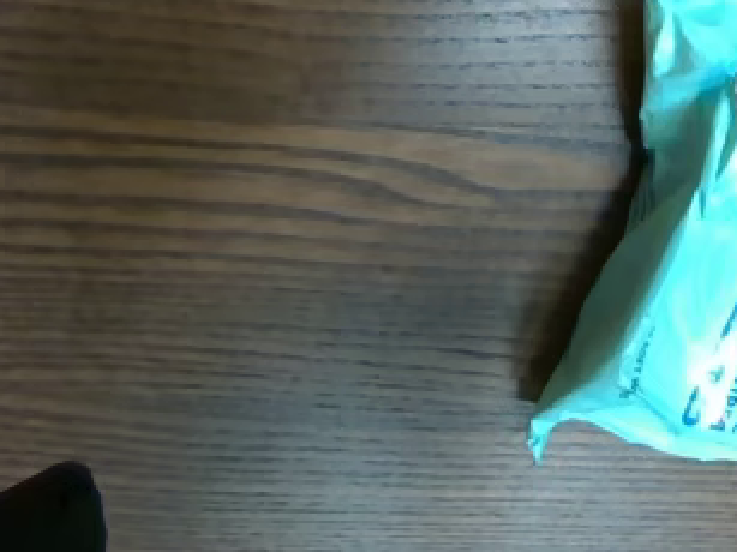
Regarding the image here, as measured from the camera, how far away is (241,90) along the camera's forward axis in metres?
0.184

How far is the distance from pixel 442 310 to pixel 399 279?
0.014 m

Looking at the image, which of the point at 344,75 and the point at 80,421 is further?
the point at 80,421

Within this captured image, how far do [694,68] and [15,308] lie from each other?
170mm

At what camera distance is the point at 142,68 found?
0.605 feet

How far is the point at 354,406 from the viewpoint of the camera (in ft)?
0.692

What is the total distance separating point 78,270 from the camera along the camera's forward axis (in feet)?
0.664

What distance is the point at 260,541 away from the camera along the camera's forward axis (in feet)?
0.745

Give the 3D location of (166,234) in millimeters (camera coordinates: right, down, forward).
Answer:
(-47, -10, 198)

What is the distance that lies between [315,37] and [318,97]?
14 millimetres

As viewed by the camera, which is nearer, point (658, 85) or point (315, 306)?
point (658, 85)

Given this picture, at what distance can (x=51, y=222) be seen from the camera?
0.198 m

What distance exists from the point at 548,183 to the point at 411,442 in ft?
0.260

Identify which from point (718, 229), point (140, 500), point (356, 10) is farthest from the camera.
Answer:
point (140, 500)

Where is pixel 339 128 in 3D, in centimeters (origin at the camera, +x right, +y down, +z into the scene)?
(-0.6, -3.5, 18.6)

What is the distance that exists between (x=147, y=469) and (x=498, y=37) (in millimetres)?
144

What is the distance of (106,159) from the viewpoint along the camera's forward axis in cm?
19.2

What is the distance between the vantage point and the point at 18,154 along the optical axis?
193mm

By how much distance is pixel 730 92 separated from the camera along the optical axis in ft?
0.491

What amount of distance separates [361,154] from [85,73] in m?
0.064

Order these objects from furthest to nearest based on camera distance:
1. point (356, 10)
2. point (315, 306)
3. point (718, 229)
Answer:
point (315, 306) > point (356, 10) > point (718, 229)

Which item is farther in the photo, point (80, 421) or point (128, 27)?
point (80, 421)

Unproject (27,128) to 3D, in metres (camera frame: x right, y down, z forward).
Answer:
(-0.077, -0.034, 0.191)
